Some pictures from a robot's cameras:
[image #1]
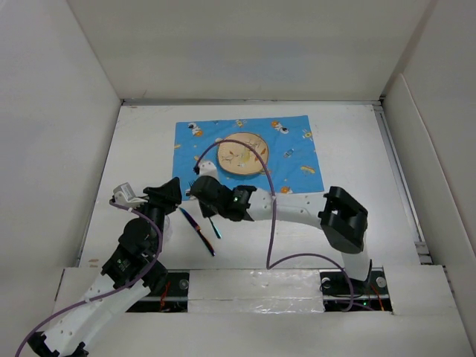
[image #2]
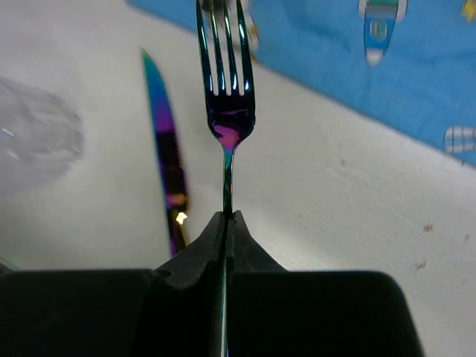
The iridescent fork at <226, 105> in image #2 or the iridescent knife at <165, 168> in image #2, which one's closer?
iridescent fork

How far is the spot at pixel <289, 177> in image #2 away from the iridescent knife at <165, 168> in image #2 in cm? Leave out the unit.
9.4

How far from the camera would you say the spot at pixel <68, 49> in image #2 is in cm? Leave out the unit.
22.9

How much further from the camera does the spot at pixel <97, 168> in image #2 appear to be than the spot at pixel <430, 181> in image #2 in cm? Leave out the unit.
4.1

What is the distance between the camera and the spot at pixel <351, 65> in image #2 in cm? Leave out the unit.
19.4

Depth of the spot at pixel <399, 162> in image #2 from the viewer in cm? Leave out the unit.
19.8

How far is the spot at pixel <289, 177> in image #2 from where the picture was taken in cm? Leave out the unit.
21.2

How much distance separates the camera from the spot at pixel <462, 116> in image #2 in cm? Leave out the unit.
18.7

